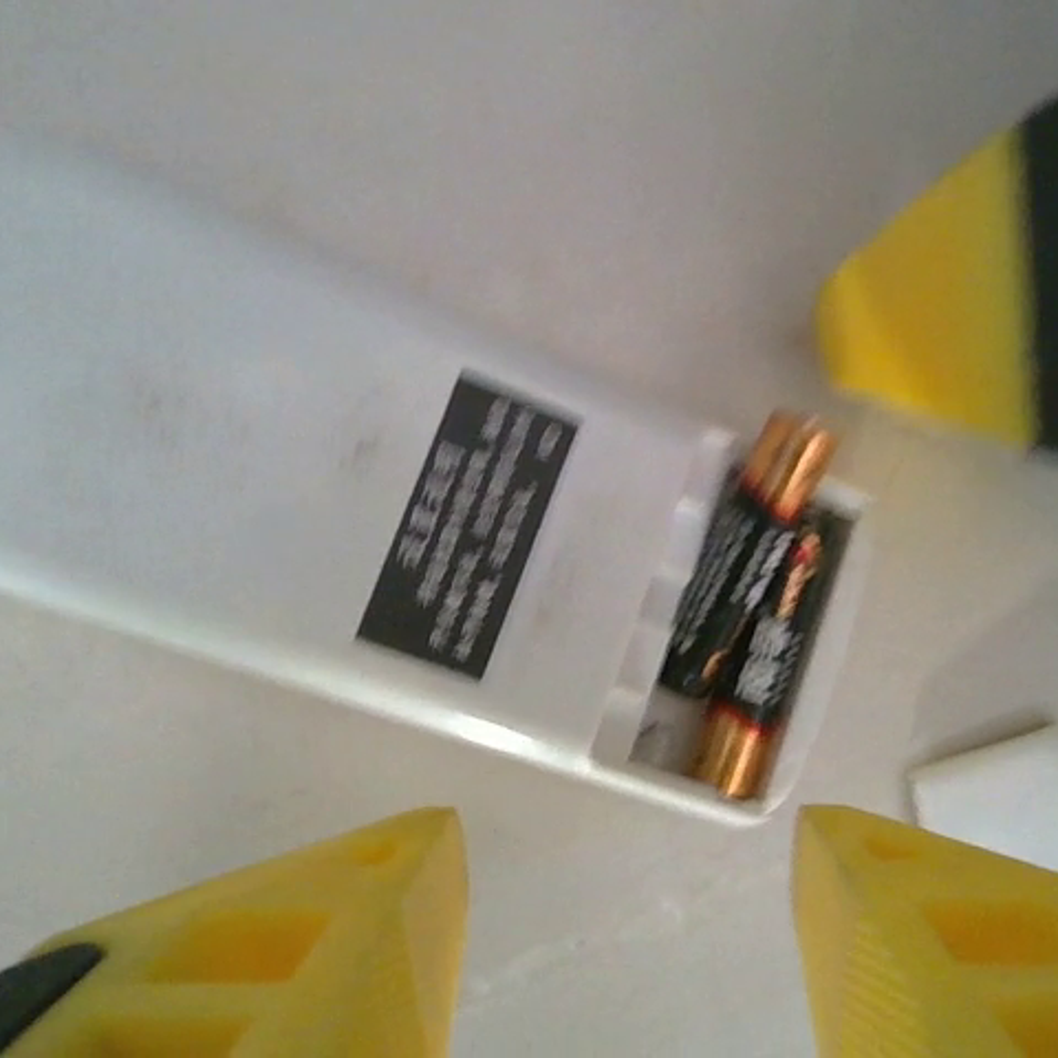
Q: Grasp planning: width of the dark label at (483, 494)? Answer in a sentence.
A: It measures about 0.7 inches.
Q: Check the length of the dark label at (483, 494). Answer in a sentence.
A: It's about 1.4 inches long.
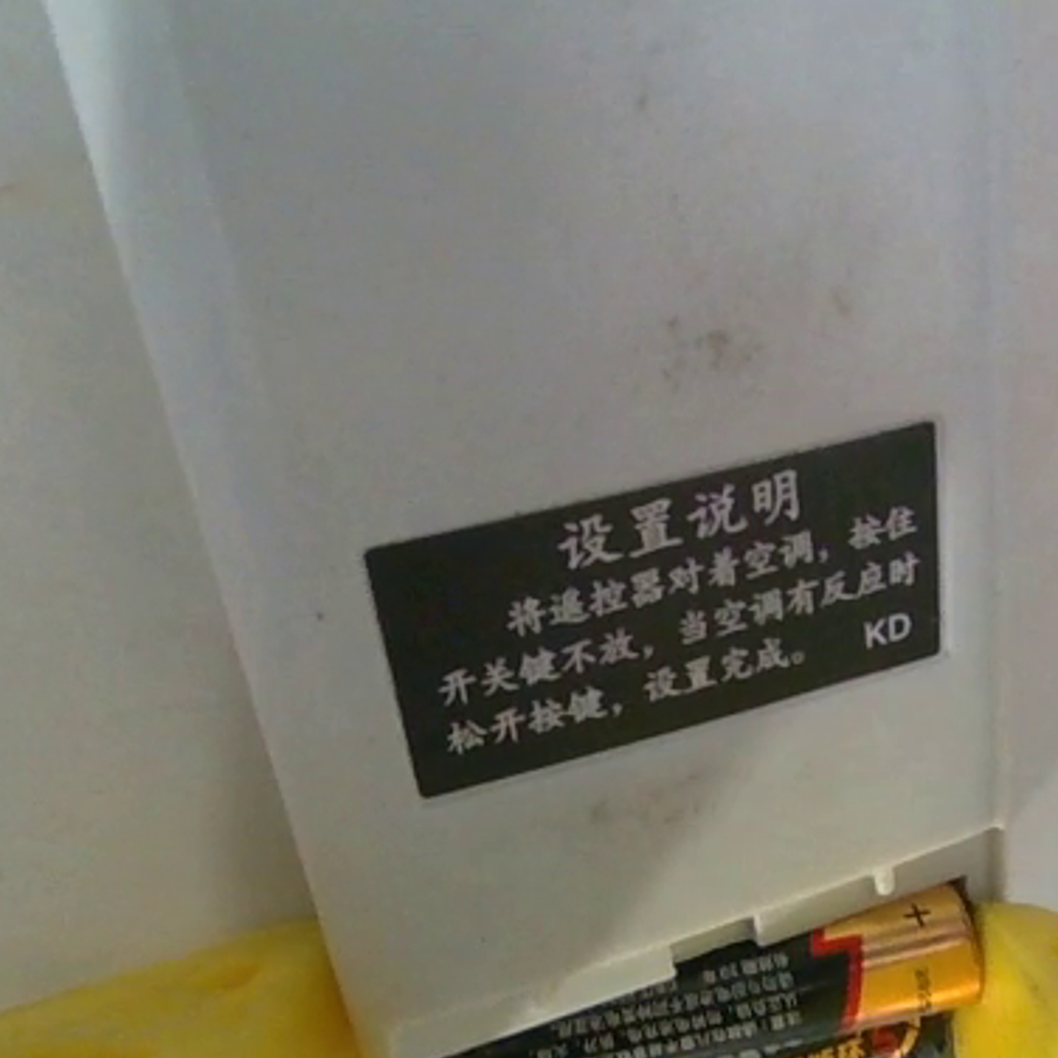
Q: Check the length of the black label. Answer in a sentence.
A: It's about 1.5 inches long.
